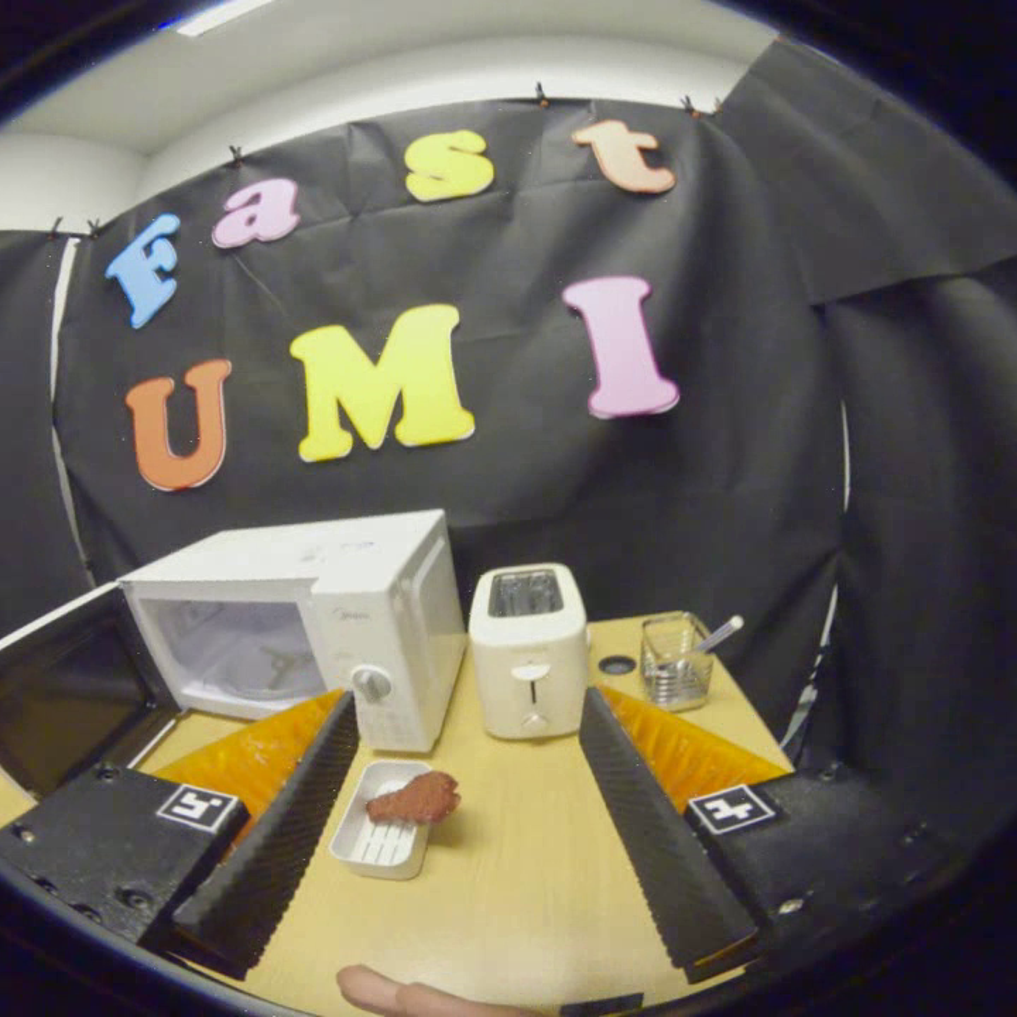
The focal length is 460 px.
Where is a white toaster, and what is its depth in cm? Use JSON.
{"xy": [530, 633], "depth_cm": 44.6}
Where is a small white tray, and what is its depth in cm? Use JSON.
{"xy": [379, 849], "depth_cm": 29.9}
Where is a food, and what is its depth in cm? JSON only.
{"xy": [424, 803], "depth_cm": 30.8}
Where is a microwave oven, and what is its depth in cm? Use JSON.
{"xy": [298, 595], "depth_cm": 44.6}
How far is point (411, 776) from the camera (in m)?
0.393
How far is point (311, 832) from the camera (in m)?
0.082
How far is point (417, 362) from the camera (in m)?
0.813
